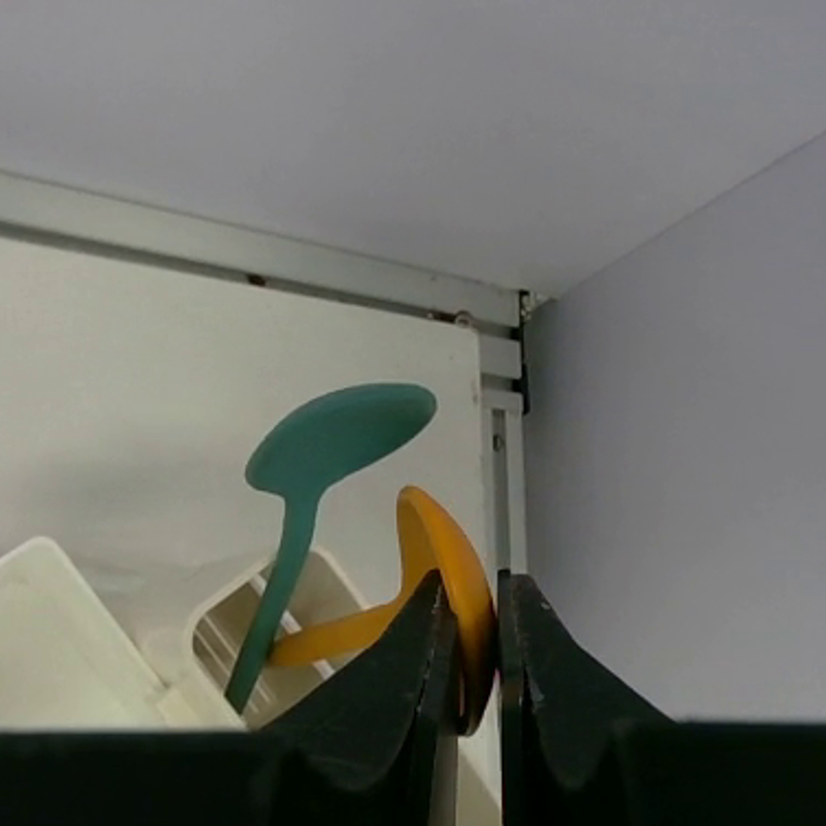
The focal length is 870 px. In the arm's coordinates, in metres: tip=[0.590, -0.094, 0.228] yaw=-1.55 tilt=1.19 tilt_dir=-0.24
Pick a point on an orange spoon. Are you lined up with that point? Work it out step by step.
Orange spoon: at (443, 533)
Where the gripper would land, going straight down: (171, 652)
Error right in the image ≈ -0.010 m, ignoring height (the point only appears right of the landing spot because of the viewpoint)
Error up in the image ≈ 0.008 m
Image right, in the arm's axes = (cos(yaw), sin(yaw)) = (cos(-1.55), sin(-1.55)) = (0.021, -1.000)
Image up, in the arm's axes = (-sin(yaw), cos(yaw)) = (1.000, 0.021)
Move = error right · image right + error up · image up = -0.010 · (0.021, -1.000) + 0.008 · (1.000, 0.021) = (0.008, 0.010) m
Target = tip + move = (0.590, -0.094) + (0.008, 0.010) = (0.598, -0.084) m
Length of the move = √(0.008² + 0.010²) = 0.013 m
Lined up (within 0.02 m)? 0.013 < 0.02, so yes
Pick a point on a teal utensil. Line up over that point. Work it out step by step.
Teal utensil: at (331, 439)
Where the gripper would land, going straight down: (171, 652)
Error right in the image ≈ -0.013 m, ignoring height (the point only appears right of the landing spot because of the viewpoint)
Error up in the image ≈ 0.034 m
Image right, in the arm's axes = (cos(yaw), sin(yaw)) = (cos(-1.55), sin(-1.55)) = (0.021, -1.000)
Image up, in the arm's axes = (-sin(yaw), cos(yaw)) = (1.000, 0.021)
Move = error right · image right + error up · image up = -0.013 · (0.021, -1.000) + 0.034 · (1.000, 0.021) = (0.034, 0.014) m
Target = tip + move = (0.590, -0.094) + (0.034, 0.014) = (0.624, -0.080) m
Length of the move = √(0.034² + 0.014²) = 0.037 m
Lined up already (within 0.02 m)? 0.037 ≥ 0.02, so no
